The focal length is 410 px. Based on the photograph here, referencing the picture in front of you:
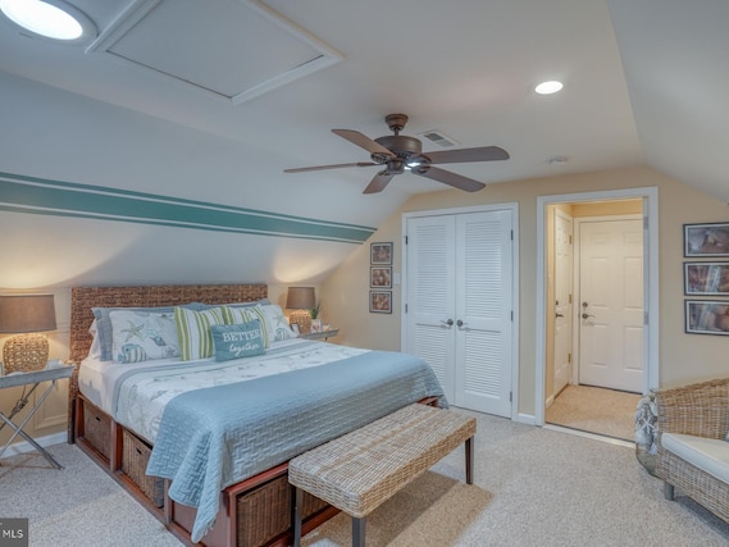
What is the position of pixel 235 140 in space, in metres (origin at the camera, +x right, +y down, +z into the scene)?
(-0.92, -0.95, 2.89)

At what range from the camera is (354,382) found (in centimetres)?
261

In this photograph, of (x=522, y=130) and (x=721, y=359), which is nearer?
(x=522, y=130)

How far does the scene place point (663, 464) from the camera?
2.63m

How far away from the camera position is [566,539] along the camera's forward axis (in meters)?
2.21

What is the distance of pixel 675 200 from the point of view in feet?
10.7

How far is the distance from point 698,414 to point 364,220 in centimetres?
329

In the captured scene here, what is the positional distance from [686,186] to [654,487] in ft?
7.19

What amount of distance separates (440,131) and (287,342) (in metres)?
2.33

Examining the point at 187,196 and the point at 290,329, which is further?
the point at 290,329

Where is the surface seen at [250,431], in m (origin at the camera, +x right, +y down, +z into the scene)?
(-0.56, 0.77, 1.98)

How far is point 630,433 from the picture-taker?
12.1 ft

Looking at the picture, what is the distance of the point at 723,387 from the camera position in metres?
2.69

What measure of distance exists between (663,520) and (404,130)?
275 centimetres

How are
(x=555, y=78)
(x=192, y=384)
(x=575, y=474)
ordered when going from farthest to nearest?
(x=575, y=474) → (x=192, y=384) → (x=555, y=78)

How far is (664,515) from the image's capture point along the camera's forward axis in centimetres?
246

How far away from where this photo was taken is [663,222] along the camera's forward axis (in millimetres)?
3314

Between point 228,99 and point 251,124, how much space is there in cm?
39

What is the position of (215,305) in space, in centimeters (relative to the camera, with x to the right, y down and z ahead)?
(-148, 32, 402)

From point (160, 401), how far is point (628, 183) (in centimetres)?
379

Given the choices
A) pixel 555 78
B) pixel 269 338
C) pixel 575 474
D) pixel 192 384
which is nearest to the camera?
pixel 555 78

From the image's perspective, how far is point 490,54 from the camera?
1750mm
